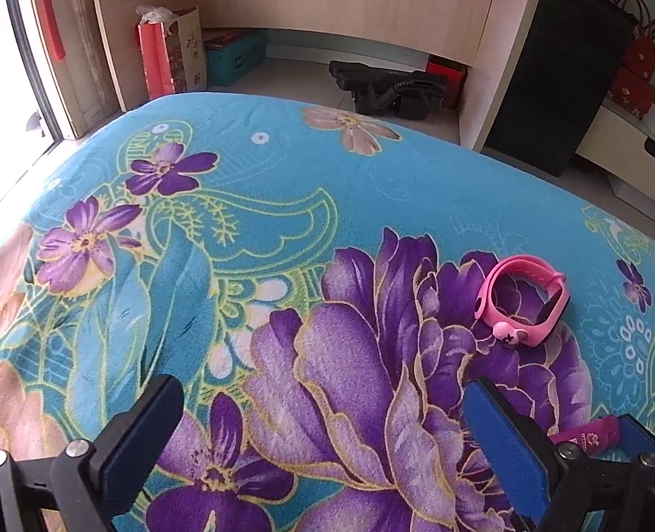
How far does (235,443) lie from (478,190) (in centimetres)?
22.3

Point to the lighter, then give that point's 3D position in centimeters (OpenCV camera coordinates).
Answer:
(588,434), at (14.1, 8.9, 12.3)

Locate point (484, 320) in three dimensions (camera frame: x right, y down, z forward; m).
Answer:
(0.085, 0.029, 0.166)

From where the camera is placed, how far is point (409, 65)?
1.194m

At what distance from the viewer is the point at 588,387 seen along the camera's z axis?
14.5cm

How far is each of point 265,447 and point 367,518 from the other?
0.052m

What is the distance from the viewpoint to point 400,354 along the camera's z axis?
153 mm

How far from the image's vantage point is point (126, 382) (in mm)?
127

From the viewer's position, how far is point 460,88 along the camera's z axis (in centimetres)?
108.2

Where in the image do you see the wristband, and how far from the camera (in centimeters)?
(522, 301), 17.7 centimeters

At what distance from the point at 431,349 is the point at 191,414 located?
116mm

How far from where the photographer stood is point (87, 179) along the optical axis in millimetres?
201

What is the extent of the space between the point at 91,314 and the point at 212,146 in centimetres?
14.8

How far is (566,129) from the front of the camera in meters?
0.873

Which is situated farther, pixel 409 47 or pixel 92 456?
pixel 409 47

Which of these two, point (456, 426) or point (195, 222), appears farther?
point (195, 222)

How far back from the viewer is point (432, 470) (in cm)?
12.1

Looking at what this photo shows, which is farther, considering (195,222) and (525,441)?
(195,222)

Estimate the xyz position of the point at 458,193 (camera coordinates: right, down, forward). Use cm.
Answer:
(9.3, -5.2, 22.1)
